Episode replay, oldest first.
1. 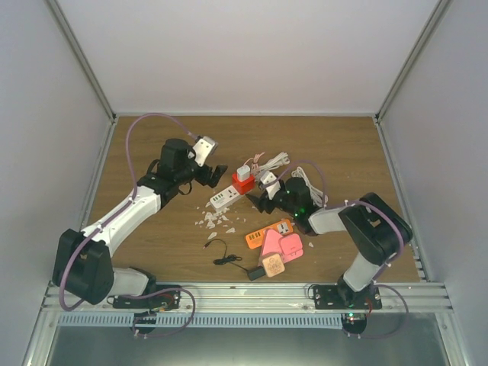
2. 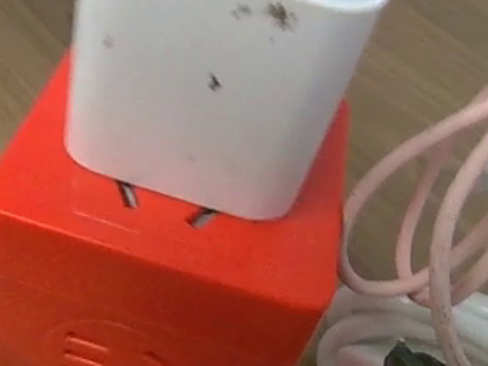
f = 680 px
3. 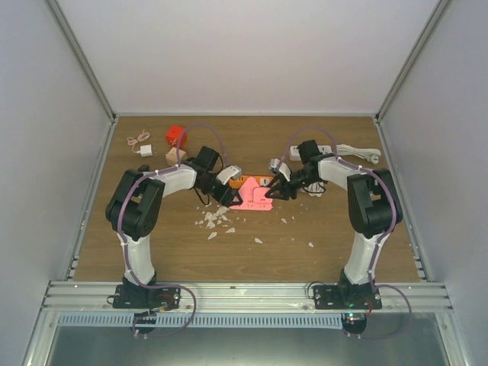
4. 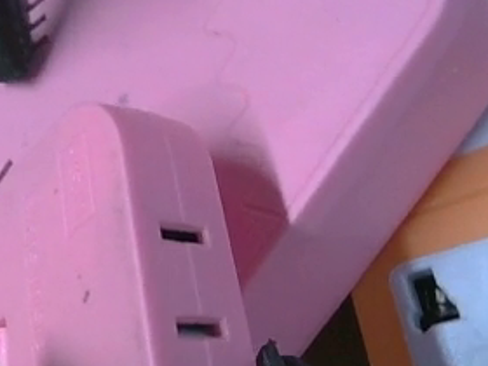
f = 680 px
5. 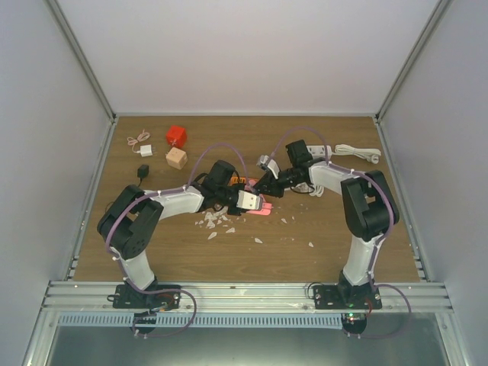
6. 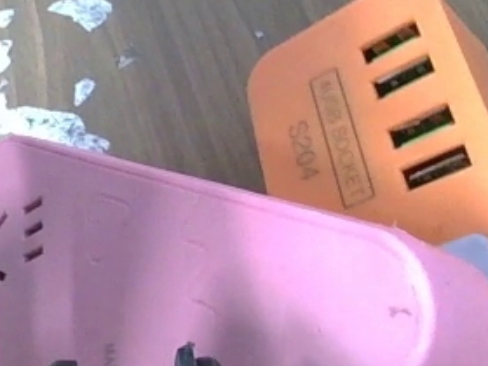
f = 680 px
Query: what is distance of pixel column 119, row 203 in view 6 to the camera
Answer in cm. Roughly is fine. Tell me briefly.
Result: Around 14 cm.
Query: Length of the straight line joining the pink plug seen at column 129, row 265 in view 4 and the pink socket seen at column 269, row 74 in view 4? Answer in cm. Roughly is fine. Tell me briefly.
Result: 5 cm
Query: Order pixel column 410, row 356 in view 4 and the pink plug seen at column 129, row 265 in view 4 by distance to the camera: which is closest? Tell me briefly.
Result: The pink plug seen at column 129, row 265 in view 4, it seems.
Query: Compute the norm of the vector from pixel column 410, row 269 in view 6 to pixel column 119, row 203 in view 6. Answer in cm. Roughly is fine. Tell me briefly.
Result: Somewhere around 6 cm.
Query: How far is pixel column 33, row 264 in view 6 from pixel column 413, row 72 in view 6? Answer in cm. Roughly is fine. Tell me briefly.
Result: My estimate is 9 cm.
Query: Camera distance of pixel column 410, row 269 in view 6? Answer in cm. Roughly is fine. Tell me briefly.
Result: 10 cm, roughly.
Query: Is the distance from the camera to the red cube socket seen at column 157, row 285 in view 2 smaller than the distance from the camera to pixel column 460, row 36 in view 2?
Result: Yep
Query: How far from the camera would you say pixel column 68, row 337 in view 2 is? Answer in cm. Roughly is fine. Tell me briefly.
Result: Approximately 12 cm.
